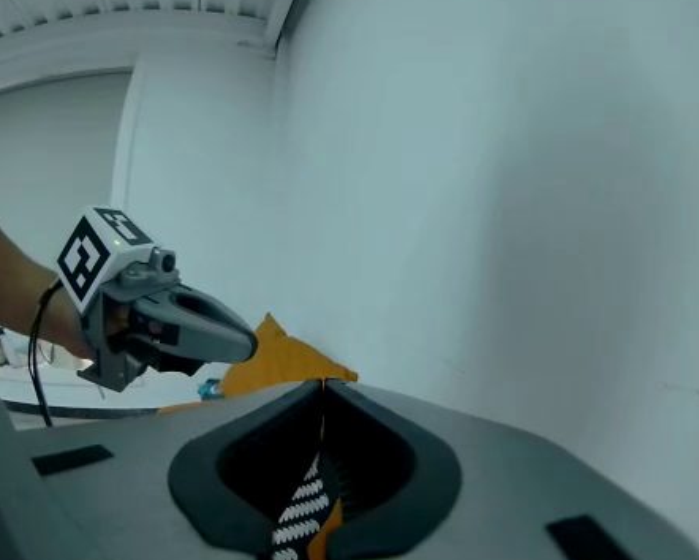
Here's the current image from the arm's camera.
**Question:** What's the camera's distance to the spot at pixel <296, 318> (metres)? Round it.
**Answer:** Approx. 1.24 metres.

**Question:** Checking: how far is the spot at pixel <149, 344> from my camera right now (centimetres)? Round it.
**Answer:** Approx. 16 centimetres.

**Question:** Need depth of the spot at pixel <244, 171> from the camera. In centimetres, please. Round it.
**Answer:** Approx. 145 centimetres.

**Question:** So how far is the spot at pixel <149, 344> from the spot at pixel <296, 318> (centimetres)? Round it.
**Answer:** Approx. 110 centimetres.

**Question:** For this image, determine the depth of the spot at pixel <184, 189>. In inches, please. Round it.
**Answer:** Approx. 50 inches.

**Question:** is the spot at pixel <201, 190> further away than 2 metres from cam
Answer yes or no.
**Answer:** No.

